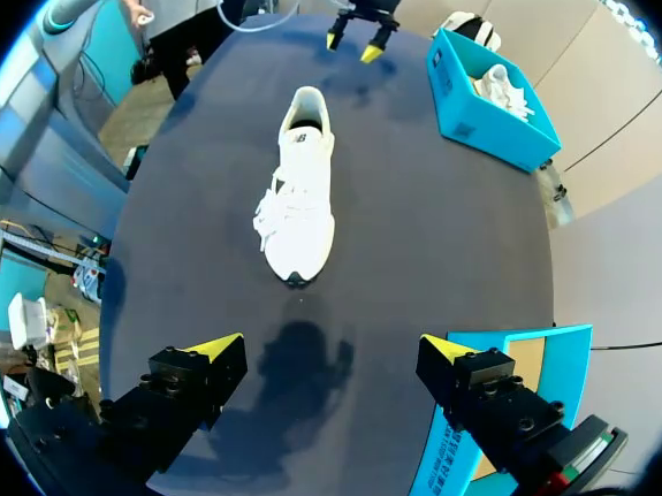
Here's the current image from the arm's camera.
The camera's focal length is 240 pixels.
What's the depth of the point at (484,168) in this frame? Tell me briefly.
0.451 metres, roughly.
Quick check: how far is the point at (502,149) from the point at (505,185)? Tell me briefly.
Close to 0.090 metres.
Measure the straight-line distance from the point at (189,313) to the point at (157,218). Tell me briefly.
Estimated: 0.187 metres.
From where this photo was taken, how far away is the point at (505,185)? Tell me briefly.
Somewhere near 0.447 metres.
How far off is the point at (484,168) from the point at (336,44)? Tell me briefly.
About 0.416 metres, straight-line.
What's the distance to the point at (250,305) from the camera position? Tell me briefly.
Maybe 0.341 metres.
